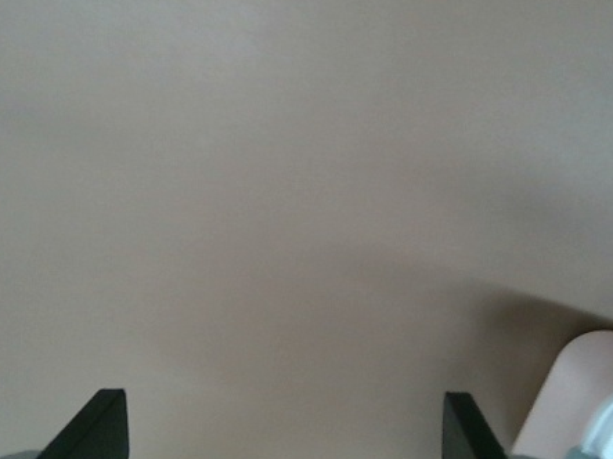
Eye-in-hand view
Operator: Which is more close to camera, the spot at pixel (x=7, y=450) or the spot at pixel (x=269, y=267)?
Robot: The spot at pixel (x=269, y=267).
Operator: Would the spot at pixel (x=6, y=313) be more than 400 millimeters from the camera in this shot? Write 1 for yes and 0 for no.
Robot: 1
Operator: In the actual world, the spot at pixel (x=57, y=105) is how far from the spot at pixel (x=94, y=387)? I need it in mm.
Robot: 306 millimeters.
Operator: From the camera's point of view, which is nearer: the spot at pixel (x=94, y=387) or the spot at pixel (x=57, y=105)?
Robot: The spot at pixel (x=57, y=105).
